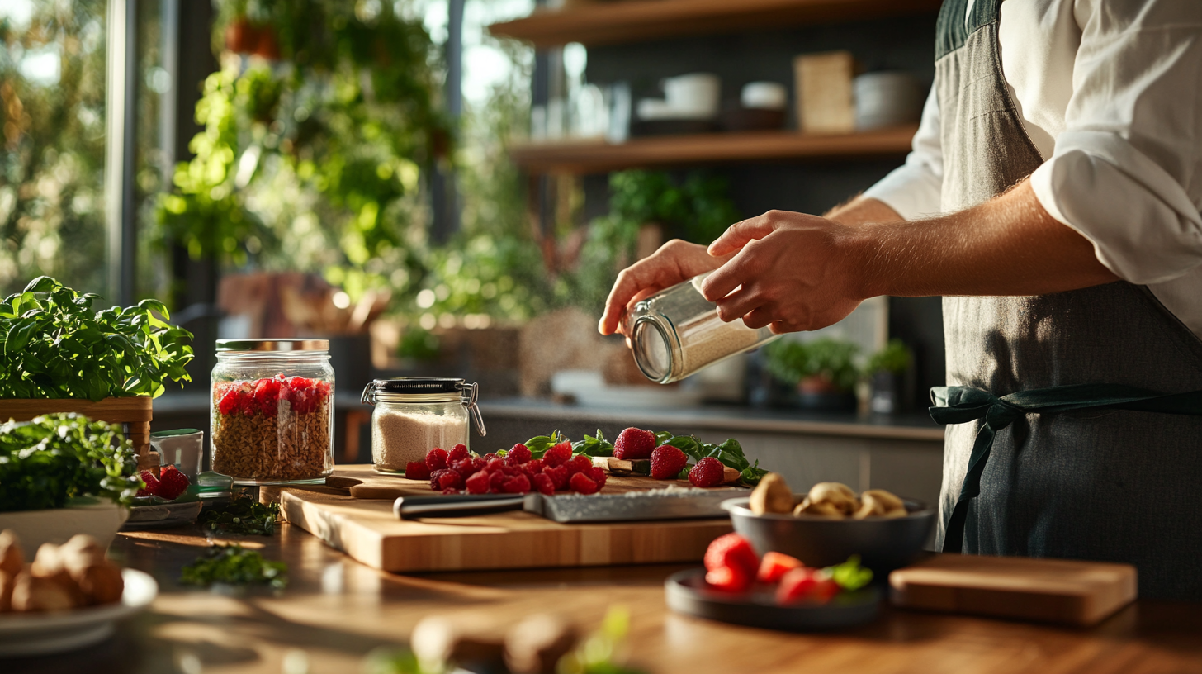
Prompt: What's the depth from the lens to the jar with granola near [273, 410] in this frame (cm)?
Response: The camera is 165cm from the jar with granola near [273, 410].

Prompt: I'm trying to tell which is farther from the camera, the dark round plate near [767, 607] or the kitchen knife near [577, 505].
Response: It's the kitchen knife.

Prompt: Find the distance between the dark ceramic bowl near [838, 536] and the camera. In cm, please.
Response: Approximately 126cm.

